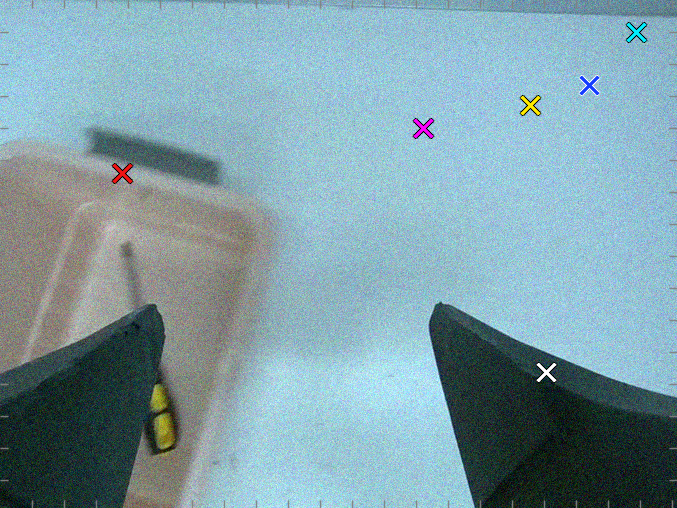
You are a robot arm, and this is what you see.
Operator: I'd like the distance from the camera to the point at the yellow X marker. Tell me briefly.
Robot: Its depth is about 18.8 inches.
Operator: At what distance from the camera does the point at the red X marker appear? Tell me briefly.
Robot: It's 12.2 inches away.
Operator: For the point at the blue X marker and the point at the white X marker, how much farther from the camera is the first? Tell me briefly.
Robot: The gap is 15.5 inches.
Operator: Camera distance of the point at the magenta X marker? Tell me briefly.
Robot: The camera is 18.5 inches from the point at the magenta X marker.
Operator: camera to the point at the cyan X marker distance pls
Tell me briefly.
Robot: About 19.5 inches.
